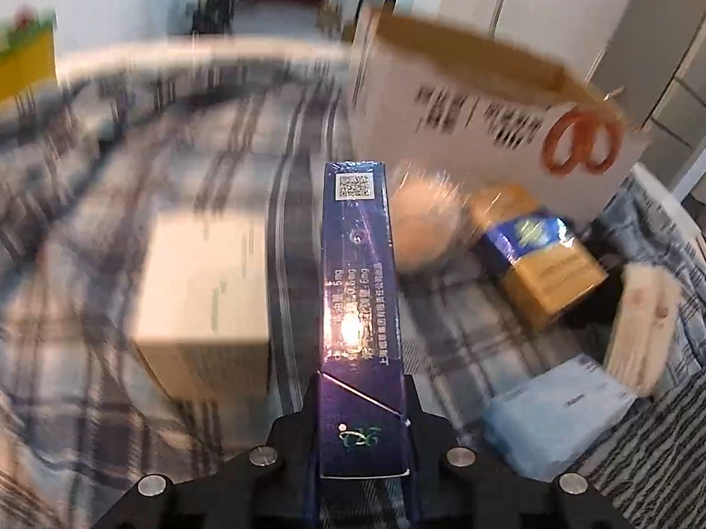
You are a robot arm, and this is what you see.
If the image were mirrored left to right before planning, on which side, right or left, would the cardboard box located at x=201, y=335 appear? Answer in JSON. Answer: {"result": "right"}
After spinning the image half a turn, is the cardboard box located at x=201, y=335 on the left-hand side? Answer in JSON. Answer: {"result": "no"}
